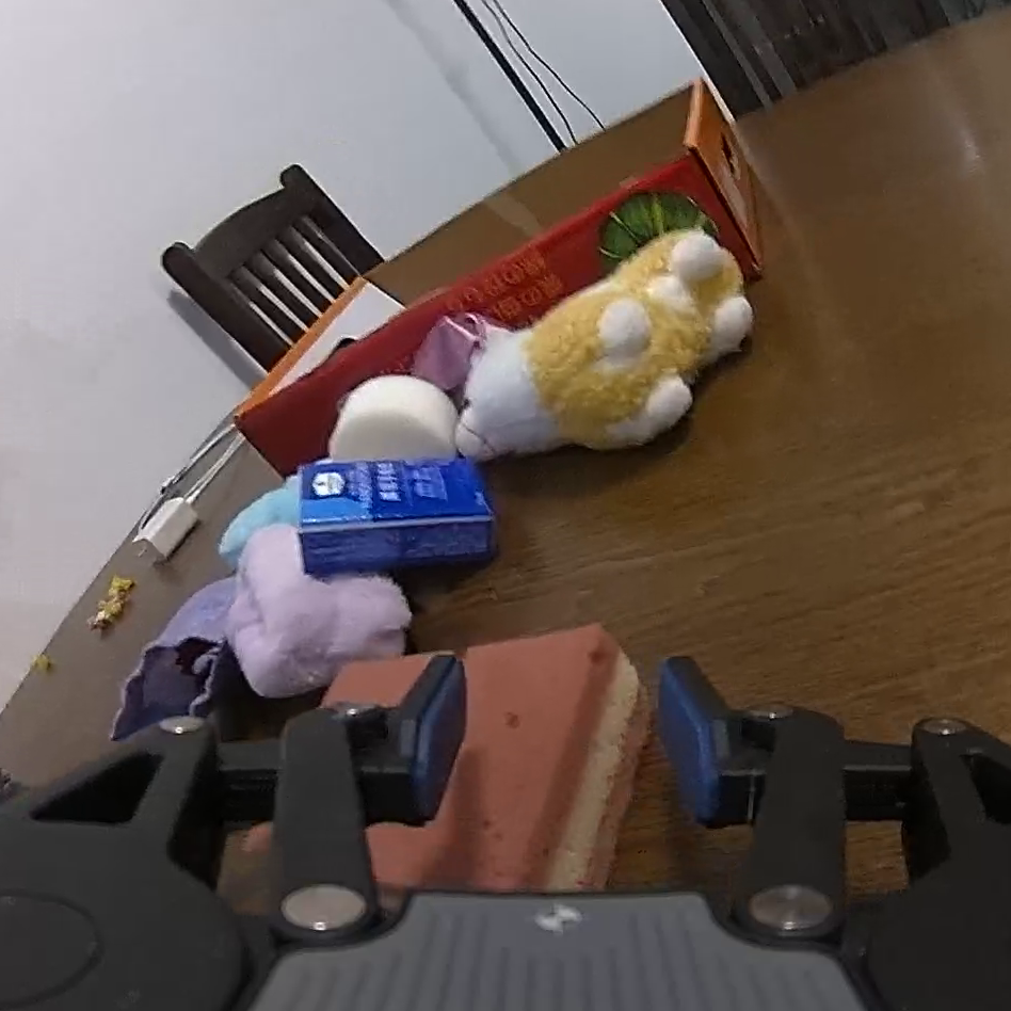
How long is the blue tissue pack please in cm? 7.1 cm
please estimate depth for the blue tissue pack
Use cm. 28.1 cm
